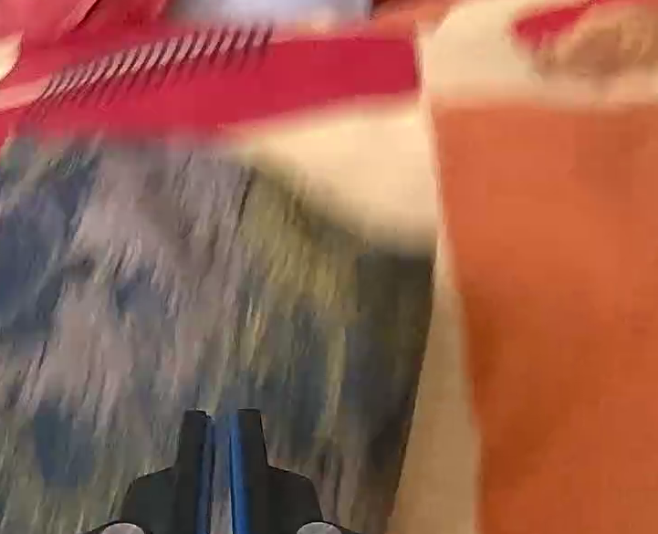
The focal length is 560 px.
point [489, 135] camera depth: 221 mm
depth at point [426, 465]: 150 mm
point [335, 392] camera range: 142 mm
